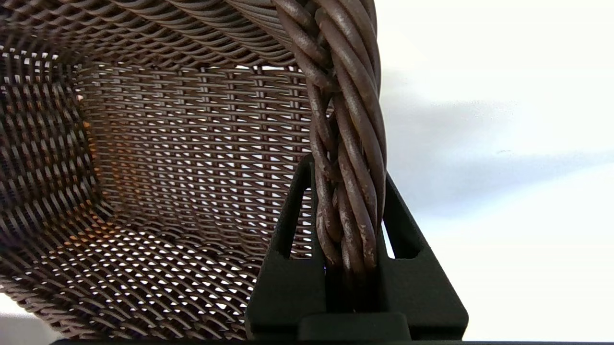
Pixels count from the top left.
The z-distance from the camera to the surface at <553, 70> is 25.7 cm.
From the viewpoint of this photo, the surface at <564, 282> is 29.3 cm away.
In the real scene, the surface at <542, 307> and the surface at <574, 120> are separated by 18.4 cm, point to point.
The straight-line distance between the surface at <553, 70> and the surface at <538, 230> is 14.5 cm.
The surface at <574, 120> sits 26.0 cm from the camera.
